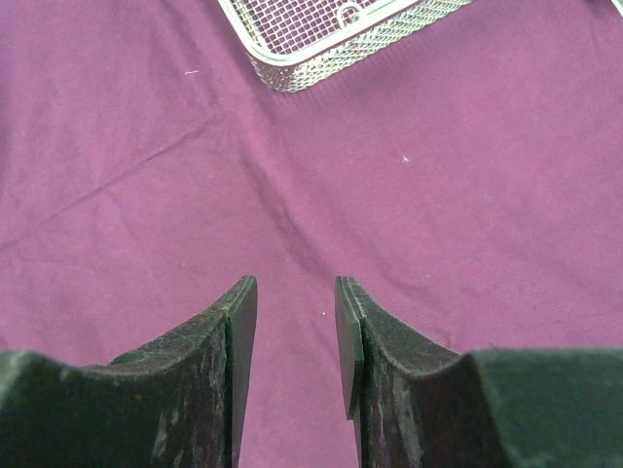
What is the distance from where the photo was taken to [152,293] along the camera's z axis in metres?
0.29

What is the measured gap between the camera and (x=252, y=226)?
0.946 ft

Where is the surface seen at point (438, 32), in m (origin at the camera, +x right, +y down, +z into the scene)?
(0.096, -0.156, 0.292)

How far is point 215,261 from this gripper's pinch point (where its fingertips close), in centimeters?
15.4

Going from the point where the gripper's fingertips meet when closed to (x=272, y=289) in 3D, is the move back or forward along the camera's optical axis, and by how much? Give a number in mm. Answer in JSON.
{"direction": "forward", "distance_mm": 138}

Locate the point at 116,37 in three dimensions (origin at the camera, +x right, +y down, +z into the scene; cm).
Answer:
(-15.1, -15.2, 29.1)

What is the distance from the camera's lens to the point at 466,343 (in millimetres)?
285

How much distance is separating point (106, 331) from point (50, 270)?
0.06m

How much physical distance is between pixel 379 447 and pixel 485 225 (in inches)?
9.94

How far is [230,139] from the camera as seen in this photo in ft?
0.95

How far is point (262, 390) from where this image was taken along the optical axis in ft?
0.94

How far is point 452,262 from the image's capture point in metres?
0.29

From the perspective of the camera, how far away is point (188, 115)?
0.950 feet

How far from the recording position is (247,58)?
0.29 m

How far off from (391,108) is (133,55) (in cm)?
20.2

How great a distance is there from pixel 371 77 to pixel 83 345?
0.30 meters

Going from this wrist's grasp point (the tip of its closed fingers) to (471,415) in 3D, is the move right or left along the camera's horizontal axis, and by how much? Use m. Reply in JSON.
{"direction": "right", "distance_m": 0.022}

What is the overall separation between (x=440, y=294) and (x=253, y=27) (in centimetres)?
24.5

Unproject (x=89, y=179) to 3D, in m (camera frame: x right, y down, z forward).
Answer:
(-0.170, -0.042, 0.289)

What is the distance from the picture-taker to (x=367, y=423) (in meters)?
0.08

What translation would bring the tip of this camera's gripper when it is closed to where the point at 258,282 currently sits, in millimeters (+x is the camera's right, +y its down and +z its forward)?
(-34, 16, 138)

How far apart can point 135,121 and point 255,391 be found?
8.78 inches
